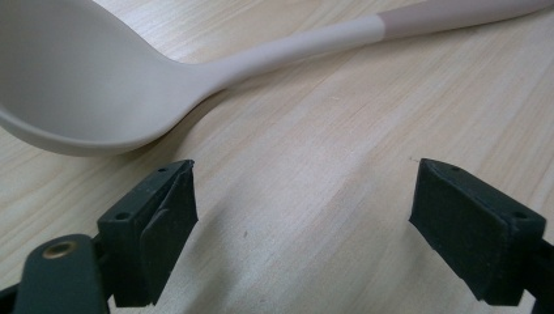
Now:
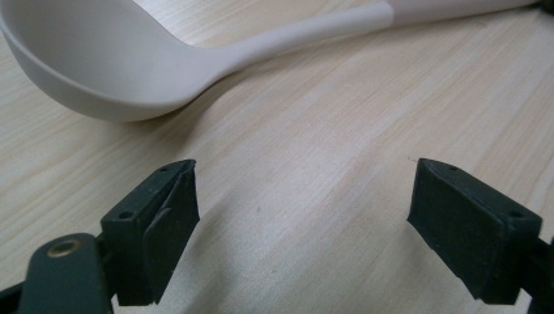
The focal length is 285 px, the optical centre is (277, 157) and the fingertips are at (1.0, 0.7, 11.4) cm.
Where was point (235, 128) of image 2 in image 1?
[221, 147]
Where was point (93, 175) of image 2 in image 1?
[73, 202]
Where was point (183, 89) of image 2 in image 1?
[168, 113]
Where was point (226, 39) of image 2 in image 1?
[212, 54]
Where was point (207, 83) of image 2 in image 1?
[192, 103]
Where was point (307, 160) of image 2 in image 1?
[296, 179]
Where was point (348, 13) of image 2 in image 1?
[337, 28]
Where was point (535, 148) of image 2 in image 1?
[530, 158]
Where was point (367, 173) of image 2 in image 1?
[359, 188]
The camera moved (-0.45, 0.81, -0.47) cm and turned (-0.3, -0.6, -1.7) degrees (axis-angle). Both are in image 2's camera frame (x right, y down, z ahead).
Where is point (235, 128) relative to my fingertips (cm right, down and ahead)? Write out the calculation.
Match in image 1: (221, 147)
Lens distortion: small
Without the rotation = (221, 147) rotated by (0.3, 0.6, 1.7) degrees = (224, 144)
Parallax in y = 144 - 128 = 16 px
Pixels from centre = 144 - 157 = -13 px
Depth = (focal length × move down - pixels from centre × move ahead) / parallax = (285 × 0.81 - (-13) × (-0.47)) / 16 = (230.85 - 6.11) / 16 = 224.74 / 16 = 14.0 cm
Right of the camera = (x - centre x) × depth / focal length = (235 - 277) × 14.0 / 285 = -2.1 cm
Down from the camera = (y - centre y) × depth / focal length = (128 - 157) × 14.0 / 285 = -1.4 cm
Offset = (right, down, depth) - fingertips = (-2.1, -1.4, 14.0) - (1.0, 0.7, 11.4) = (-3.1, -2.1, 2.6) cm
Between the fingers? no
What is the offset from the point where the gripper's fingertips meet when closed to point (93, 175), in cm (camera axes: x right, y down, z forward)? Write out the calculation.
Match in image 1: (73, 202)
Lens distortion: small
Without the rotation = (73, 202) rotated by (0.3, 0.6, 1.7) degrees = (76, 194)
Parallax in y = 194 - 175 = 19 px
Pixels from centre = 194 - 157 = 37 px
Depth = (focal length × move down - pixels from centre × move ahead) / parallax = (285 × 0.81 - 37 × (-0.47)) / 19 = (230.85 - (-17.39)) / 19 = 248.24 / 19 = 13.1 cm
Right of the camera = (x - centre x) × depth / focal length = (93 - 277) × 13.1 / 285 = -8.5 cm
Down from the camera = (y - centre y) × depth / focal length = (175 - 157) × 13.1 / 285 = 0.8 cm
Offset = (right, down, depth) - fingertips = (-8.5, 0.8, 13.1) - (1.0, 0.7, 11.4) = (-9.5, 0.1, 1.7) cm
Between the fingers? no
